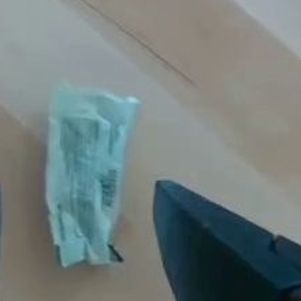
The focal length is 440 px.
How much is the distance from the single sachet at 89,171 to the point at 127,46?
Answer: 50 millimetres.
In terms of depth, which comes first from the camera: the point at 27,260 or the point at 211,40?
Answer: The point at 27,260.
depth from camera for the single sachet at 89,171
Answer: 149 millimetres.
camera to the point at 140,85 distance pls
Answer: 166 millimetres.
